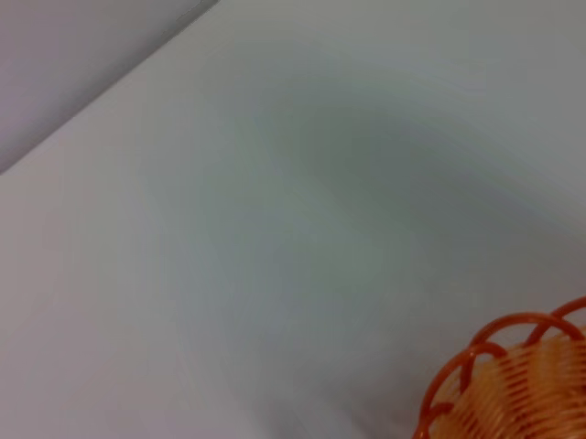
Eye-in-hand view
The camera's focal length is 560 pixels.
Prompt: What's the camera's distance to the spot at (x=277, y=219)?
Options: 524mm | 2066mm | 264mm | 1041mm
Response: 264mm

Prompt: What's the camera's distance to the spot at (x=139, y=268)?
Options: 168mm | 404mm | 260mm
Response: 260mm

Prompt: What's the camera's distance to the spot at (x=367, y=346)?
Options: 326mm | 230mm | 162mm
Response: 230mm

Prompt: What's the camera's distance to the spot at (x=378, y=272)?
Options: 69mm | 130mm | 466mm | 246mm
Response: 246mm

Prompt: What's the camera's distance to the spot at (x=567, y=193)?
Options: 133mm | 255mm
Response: 255mm

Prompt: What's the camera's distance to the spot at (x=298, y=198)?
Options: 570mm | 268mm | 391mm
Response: 268mm

